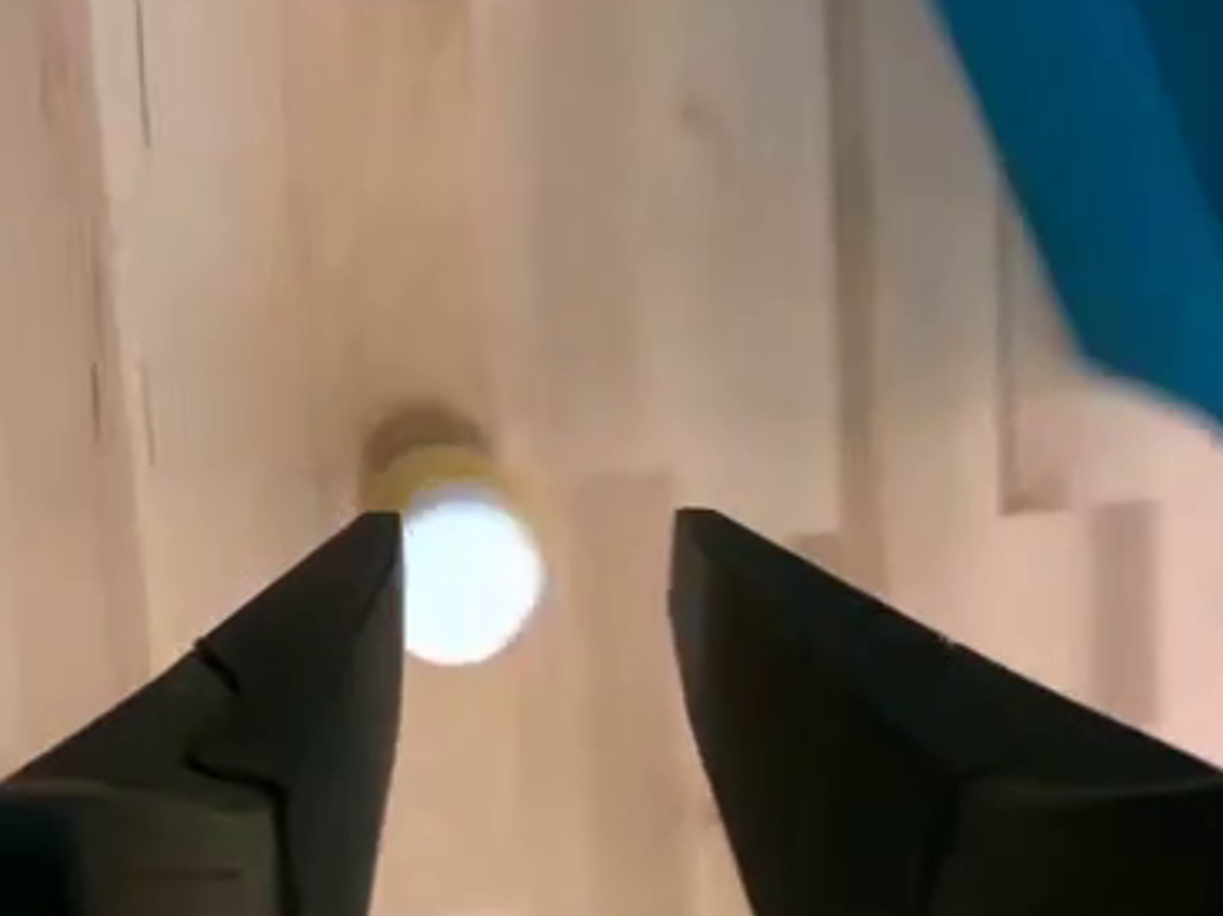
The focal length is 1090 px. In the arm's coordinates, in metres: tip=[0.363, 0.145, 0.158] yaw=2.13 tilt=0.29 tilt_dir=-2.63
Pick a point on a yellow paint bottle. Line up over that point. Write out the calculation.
Yellow paint bottle: pixel (461, 564)
Where the gripper would land: (491, 414)
Gap right in the image ≈ -0.009 m
Gap up in the image ≈ -0.014 m
Image right, in the arm's axes = (cos(yaw), sin(yaw)) = (cos(2.13), sin(2.13)) = (-0.531, 0.848)
Image up, in the arm's axes = (-sin(yaw), cos(yaw)) = (-0.848, -0.531)
Move = gap right × image right + gap up × image up = -0.009 × (-0.531, 0.848) + (-0.014) × (-0.848, -0.531) = (0.017, 0.000) m
Goal = tip + move = (0.363, 0.145) + (0.017, 0.000) = (0.380, 0.145) m
Length of the move = √(0.017² + 0.000²) = 0.017 m
Already lined up (within 0.02 m)? 0.017 < 0.02, so yes
